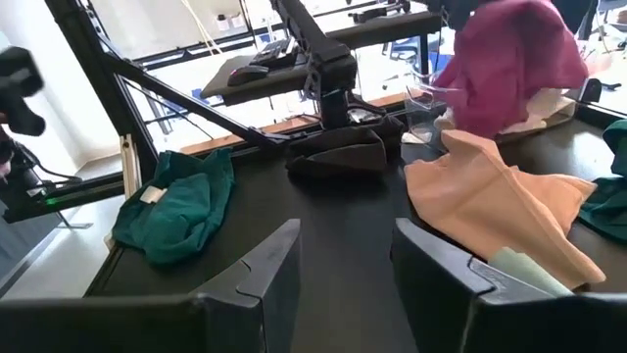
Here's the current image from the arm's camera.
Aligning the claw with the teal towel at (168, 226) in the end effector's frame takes 20 cm left and 14 cm down.
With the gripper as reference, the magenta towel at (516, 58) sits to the right.
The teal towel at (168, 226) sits 35 cm from the gripper's fingertips.
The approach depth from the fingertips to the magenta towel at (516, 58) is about 35 cm.
